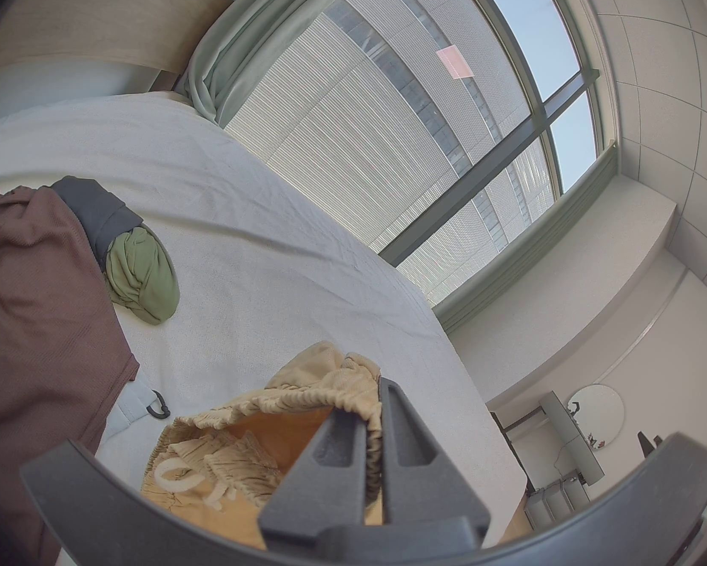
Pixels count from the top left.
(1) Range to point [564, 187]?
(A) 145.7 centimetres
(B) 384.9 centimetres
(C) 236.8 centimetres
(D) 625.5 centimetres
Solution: (A) 145.7 centimetres
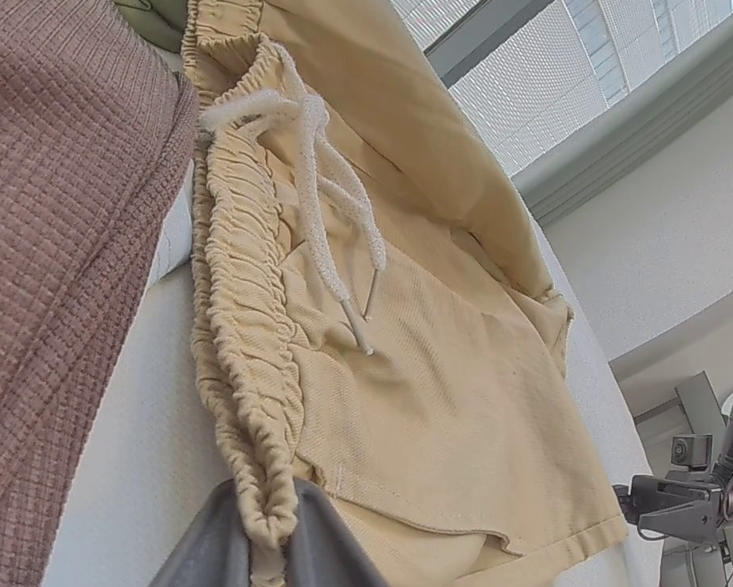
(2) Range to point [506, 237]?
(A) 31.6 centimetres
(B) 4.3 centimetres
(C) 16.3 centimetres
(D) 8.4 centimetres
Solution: (A) 31.6 centimetres
